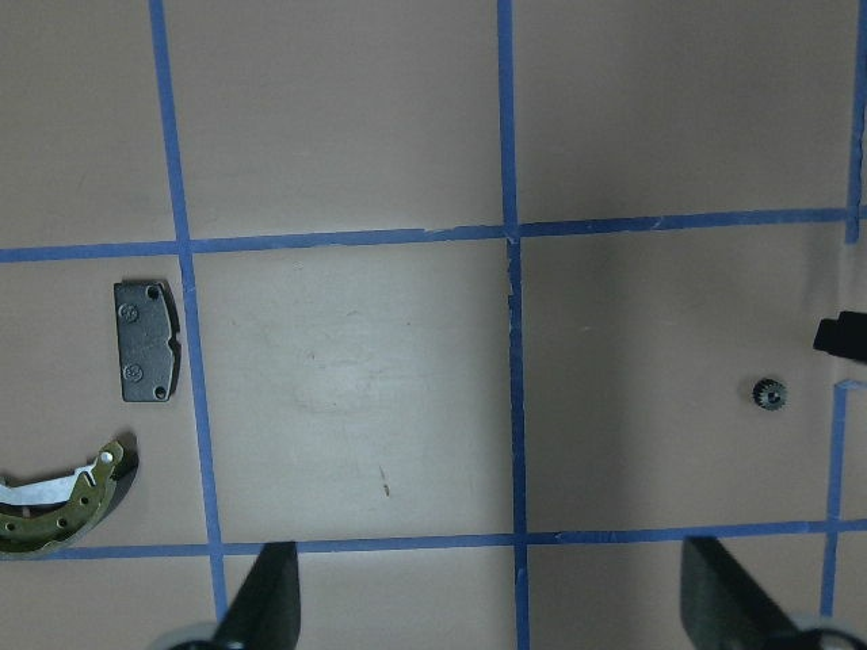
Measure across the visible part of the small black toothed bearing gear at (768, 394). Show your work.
Physical size ≈ 2.4 cm
Edges: (752, 394), (786, 394)
Size in the image = 786 - 752 = 34 px
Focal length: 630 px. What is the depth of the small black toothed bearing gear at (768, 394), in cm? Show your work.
Depth = focal length * physical size / size in the image = 630 * 2.4 / 34 = 44.5 cm
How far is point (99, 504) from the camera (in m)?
0.47
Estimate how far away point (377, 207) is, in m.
0.45
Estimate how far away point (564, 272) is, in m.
0.46
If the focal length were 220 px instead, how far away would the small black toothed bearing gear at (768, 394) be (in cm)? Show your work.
Depth = focal length * physical size / size in the image = 220 * 2.4 / 34 = 15.5 cm
